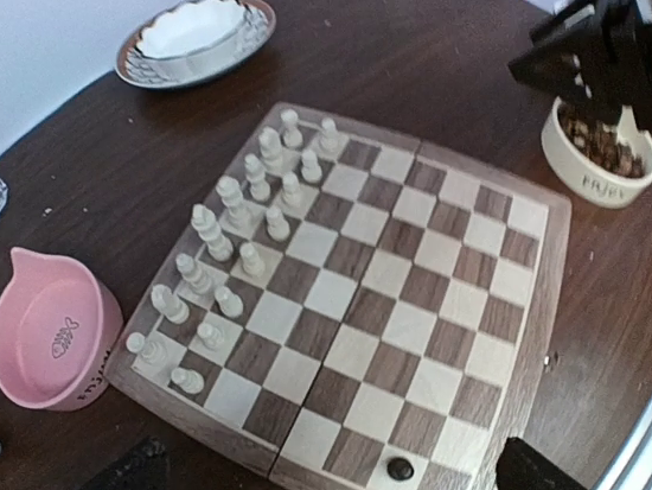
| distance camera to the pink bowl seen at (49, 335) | 11.1 inches. |
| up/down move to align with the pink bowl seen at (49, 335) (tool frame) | 3.5 inches down. |
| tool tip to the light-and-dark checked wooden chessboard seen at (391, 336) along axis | 5.9 inches. |
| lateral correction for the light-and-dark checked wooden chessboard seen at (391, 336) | Right. |
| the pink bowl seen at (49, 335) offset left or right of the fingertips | 9.6 inches to the left. |
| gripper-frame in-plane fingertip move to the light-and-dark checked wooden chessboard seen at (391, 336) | 1.5 inches to the right and 2.6 inches down. |
